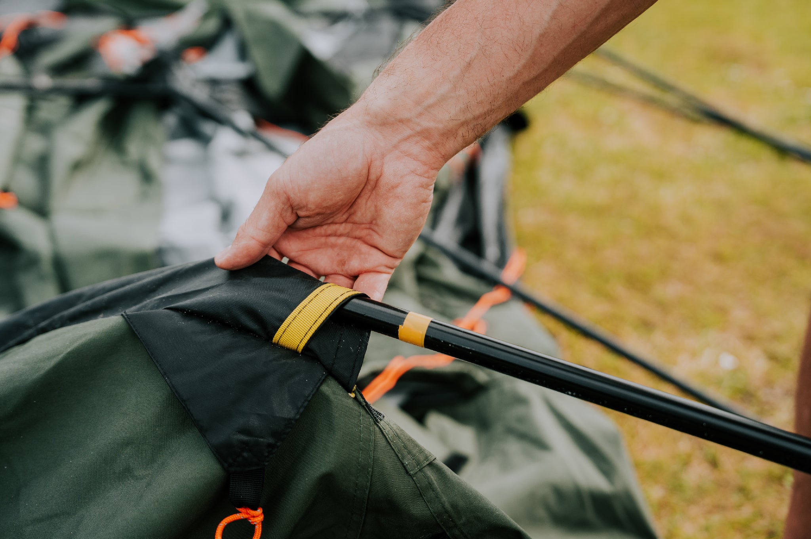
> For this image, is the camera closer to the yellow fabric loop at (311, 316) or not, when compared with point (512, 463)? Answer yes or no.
Yes.
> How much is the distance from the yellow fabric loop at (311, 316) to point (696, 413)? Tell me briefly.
Best guess: 9.5 inches.
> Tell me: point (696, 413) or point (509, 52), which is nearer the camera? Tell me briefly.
Point (696, 413) sits closer.
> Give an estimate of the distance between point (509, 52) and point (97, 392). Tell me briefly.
It's about 14.7 inches.
